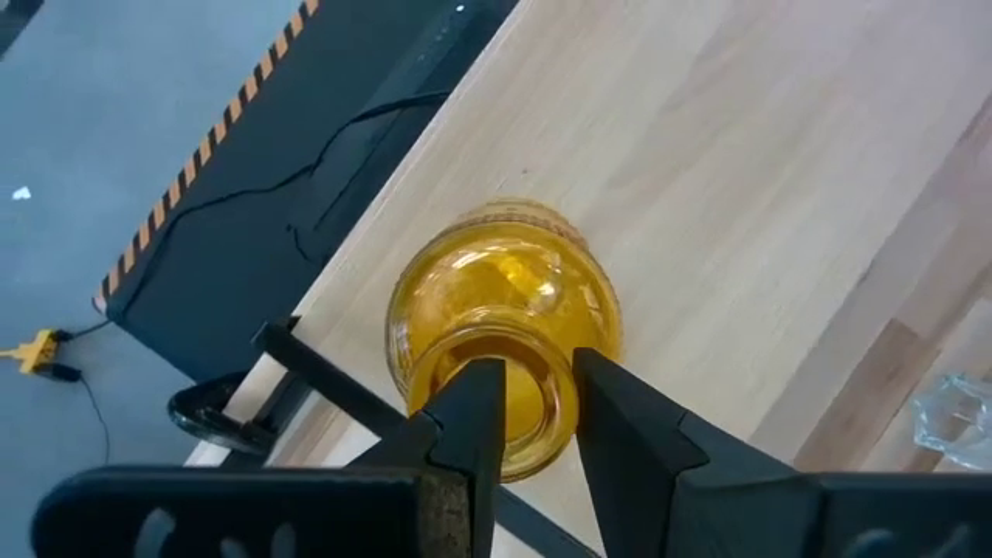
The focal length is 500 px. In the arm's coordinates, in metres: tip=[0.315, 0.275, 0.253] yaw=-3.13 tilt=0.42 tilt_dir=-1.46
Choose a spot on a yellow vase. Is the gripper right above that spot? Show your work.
Yellow vase: pixel (504, 295)
Spot straight below the gripper: (545, 370)
Gap right in the image ~ -0.009 m
Gap up in the image ~ 0.016 m
Image right, in the arm's axes = (cos(yaw), sin(yaw)) = (cos(-3.13), sin(-3.13)) = (-1.000, -0.012)
Image up, in the arm's axes = (-sin(yaw), cos(yaw)) = (0.012, -1.000)
Move = gap right * image right + gap up * image up = -0.009 * (-1.000, -0.012) + 0.016 * (0.012, -1.000) = (0.009, -0.016) m
Target = tip + move = (0.315, 0.275) + (0.009, -0.016) = (0.324, 0.259) m
Distance to move = sqrt(0.009**2 + (-0.016)**2) = 0.018 m
Lined up (within 0.02 m)? 0.018 < 0.02, so yes
